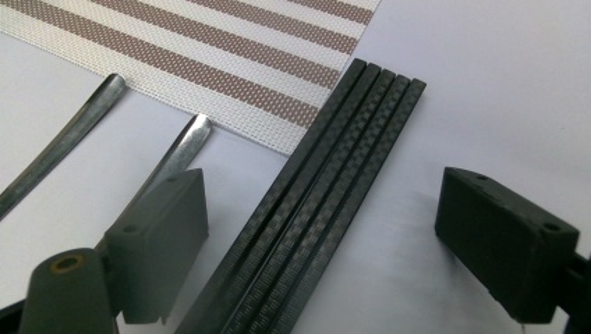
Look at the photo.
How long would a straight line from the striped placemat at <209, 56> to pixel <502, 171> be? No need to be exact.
13 centimeters
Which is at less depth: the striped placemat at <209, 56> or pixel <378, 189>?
pixel <378, 189>
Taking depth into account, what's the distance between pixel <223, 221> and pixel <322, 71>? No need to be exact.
8 centimeters
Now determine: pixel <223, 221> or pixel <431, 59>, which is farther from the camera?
pixel <431, 59>
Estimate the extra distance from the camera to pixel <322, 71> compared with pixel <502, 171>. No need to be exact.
2 centimeters
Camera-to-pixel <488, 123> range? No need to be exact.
12 centimeters
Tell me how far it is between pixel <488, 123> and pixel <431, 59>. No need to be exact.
4 centimeters
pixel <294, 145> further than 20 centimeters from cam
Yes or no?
no
